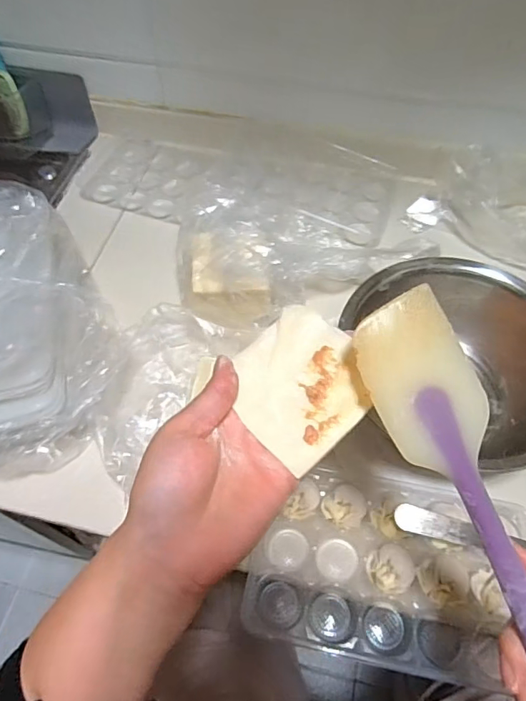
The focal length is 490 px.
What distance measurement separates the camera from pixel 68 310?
44.6 centimetres

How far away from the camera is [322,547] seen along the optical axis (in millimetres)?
414

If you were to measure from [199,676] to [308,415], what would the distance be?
1.226ft

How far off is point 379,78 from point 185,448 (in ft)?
2.089

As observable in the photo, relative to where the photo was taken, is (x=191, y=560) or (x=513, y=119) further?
(x=513, y=119)

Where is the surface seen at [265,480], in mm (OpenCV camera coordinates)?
(1, 68, 256)

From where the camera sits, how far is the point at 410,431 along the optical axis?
249 millimetres

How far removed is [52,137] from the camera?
0.699 metres

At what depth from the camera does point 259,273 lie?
1.562 feet

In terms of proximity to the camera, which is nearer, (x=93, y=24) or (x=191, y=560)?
(x=191, y=560)

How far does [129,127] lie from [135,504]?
2.051 feet

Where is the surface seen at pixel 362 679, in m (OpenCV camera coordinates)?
(0.202, 0.665, 0.988)

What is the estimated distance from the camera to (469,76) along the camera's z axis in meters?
0.622

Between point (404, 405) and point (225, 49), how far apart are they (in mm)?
613

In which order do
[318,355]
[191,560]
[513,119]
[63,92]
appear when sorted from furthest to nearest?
[63,92], [513,119], [318,355], [191,560]

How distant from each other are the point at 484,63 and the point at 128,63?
0.461 metres

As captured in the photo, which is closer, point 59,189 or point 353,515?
point 353,515

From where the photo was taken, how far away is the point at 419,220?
626 millimetres

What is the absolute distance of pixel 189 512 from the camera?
0.232 m

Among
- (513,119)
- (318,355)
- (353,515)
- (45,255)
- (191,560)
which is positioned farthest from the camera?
(513,119)

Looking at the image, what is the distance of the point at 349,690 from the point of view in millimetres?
983

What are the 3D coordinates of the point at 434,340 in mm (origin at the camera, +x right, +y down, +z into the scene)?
(87, -5, 250)

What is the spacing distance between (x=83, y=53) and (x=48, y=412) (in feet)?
1.672
